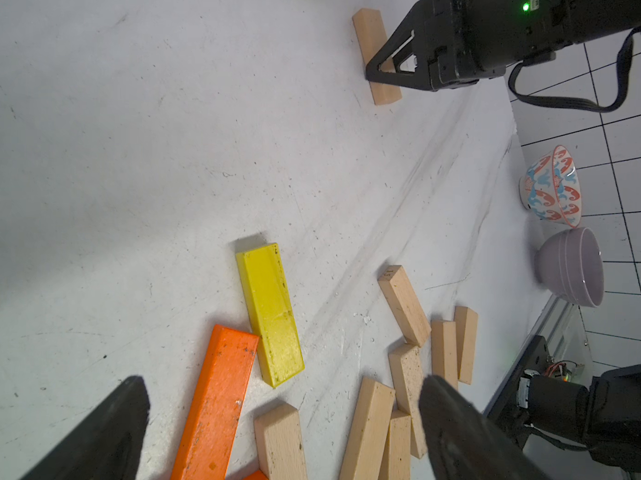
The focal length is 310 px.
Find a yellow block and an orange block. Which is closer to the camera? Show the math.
Yellow block: at (260, 265), depth ≈ 21.5 cm
Orange block: at (217, 403), depth ≈ 18.8 cm
Comparison: 18.8 < 21.5
Closer to the camera: orange block
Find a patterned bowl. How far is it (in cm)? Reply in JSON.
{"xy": [548, 183], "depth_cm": 45.3}
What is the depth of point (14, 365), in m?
0.151
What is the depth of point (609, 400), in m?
0.355
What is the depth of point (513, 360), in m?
0.435
